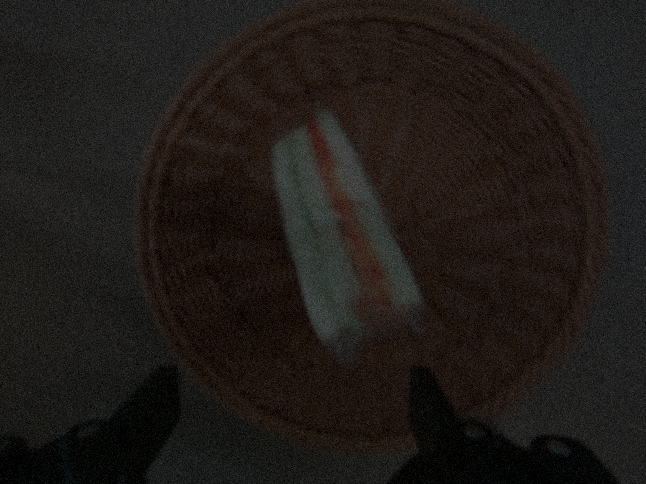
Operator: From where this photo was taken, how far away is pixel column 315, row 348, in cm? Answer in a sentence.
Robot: The range from the camera to pixel column 315, row 348 is 31 cm.
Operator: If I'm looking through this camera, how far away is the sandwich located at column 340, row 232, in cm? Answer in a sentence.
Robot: In camera coordinates, the sandwich located at column 340, row 232 has a depth of 19 cm.
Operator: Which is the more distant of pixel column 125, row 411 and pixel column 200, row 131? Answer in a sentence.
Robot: Of the pair pixel column 125, row 411 and pixel column 200, row 131, the one farther out is pixel column 200, row 131.
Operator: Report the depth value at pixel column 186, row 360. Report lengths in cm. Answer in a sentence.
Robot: The camera sees pixel column 186, row 360 at a depth of 27 cm.
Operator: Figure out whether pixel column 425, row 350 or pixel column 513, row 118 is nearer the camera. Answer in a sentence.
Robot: Weighing pixel column 513, row 118 against pixel column 425, row 350 for camera distance, the nearer is pixel column 513, row 118.
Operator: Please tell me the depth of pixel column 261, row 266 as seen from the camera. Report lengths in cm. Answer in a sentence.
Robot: In this image, the depth of pixel column 261, row 266 is roughly 29 cm.
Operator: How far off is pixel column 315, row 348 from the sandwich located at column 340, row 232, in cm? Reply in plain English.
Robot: Straight-line distance, the sandwich located at column 340, row 232 to pixel column 315, row 348: 15 cm.
